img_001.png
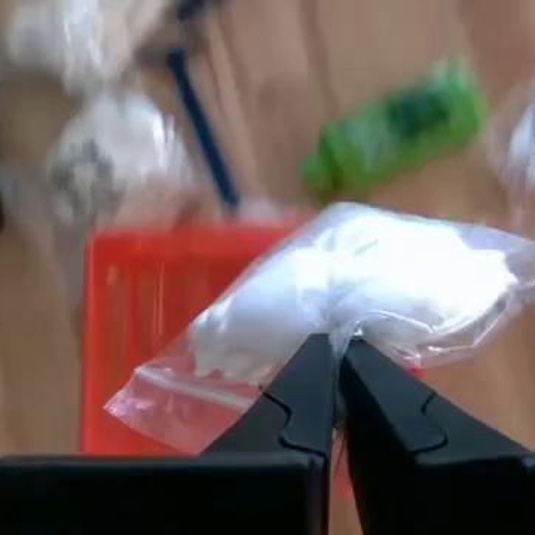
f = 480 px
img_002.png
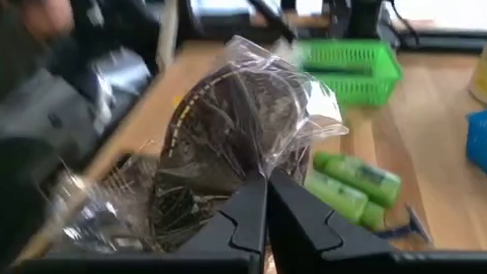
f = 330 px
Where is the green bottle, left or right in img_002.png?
Right
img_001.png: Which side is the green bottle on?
Right
